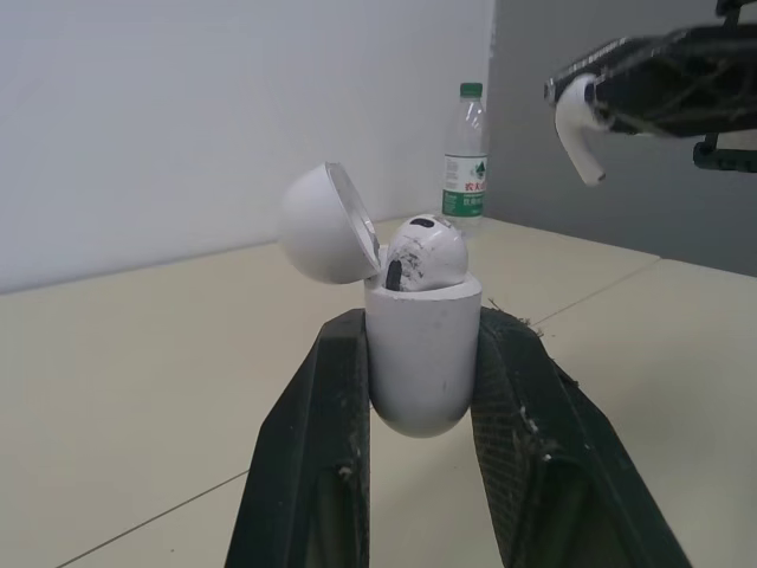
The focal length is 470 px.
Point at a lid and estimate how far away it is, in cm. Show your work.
Position in the image: (329, 241)
Edge pixels: (299, 179), (351, 282)
Size in the image = sqrt((351 - 299)^2 + (282 - 179)^2) = 115 px
Real size ≈ 1.9 cm
Depth = focal length * real size / size in the image = 470 * 1.9 / 115 = 7.8 cm
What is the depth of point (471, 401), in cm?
8.5
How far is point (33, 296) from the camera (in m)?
0.511
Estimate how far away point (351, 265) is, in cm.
7.8
